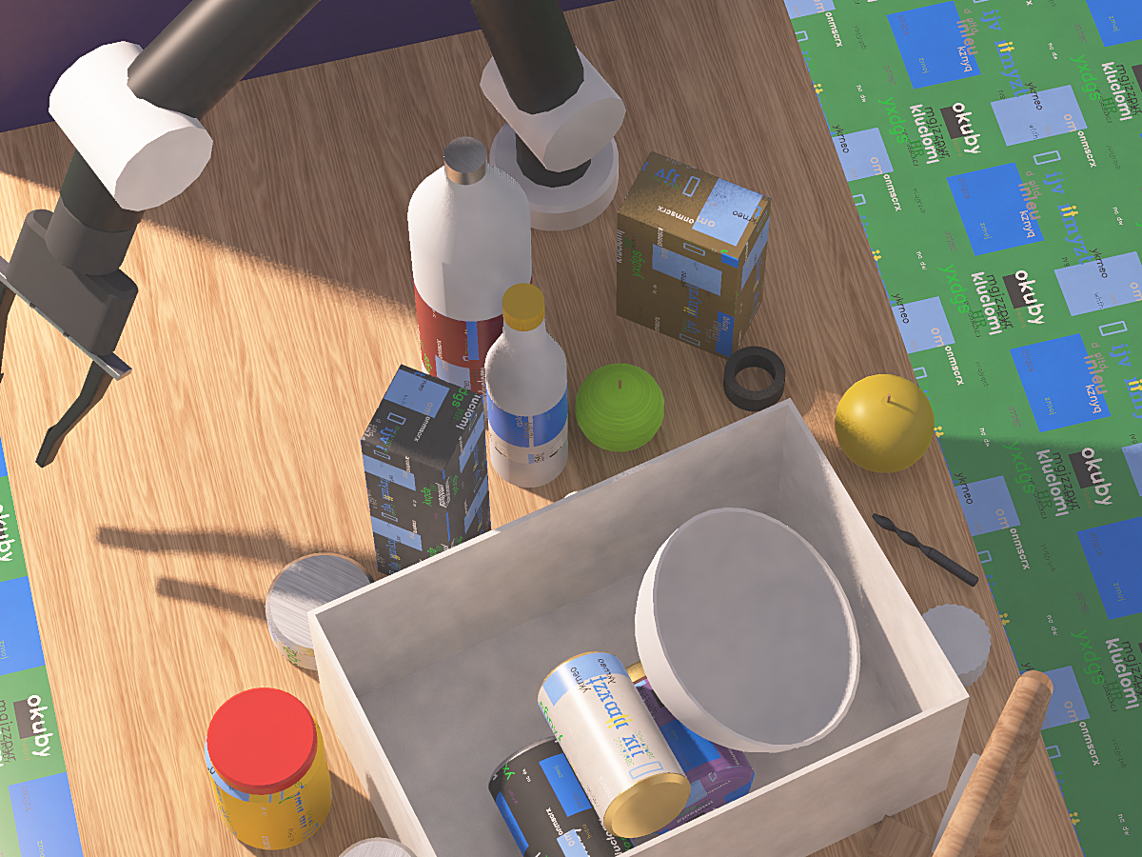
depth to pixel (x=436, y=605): 2.36 m.
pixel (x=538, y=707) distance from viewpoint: 2.42 m.
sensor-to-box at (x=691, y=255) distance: 2.45 m.
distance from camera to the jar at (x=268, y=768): 2.28 m.
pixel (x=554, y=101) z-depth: 2.49 m.
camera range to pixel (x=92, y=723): 2.42 m.
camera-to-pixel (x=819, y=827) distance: 2.33 m.
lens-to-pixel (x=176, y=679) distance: 2.44 m.
